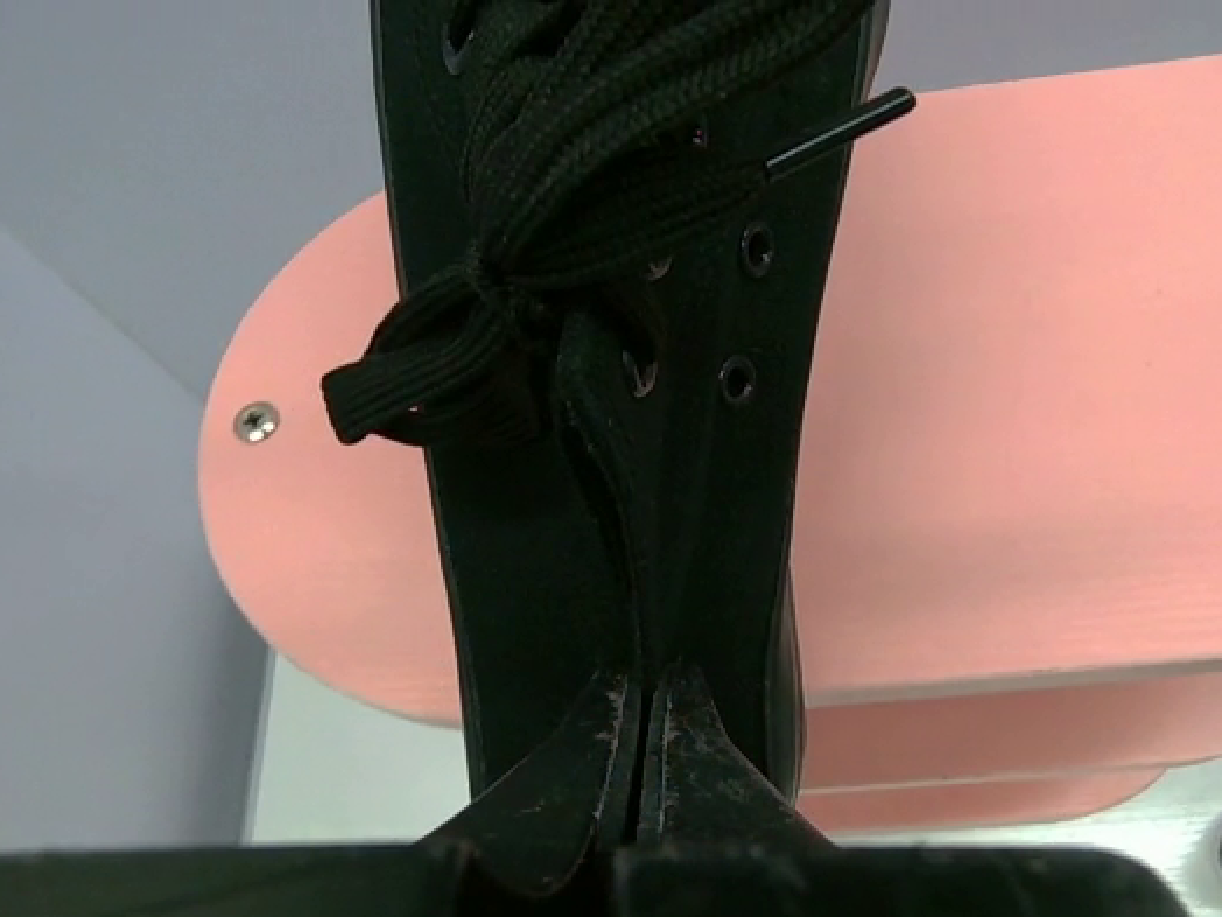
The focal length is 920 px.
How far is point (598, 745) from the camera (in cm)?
10.2
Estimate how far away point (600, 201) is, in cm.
12.5
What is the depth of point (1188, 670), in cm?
21.1
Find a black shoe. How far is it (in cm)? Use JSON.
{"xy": [593, 351], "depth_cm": 13.1}
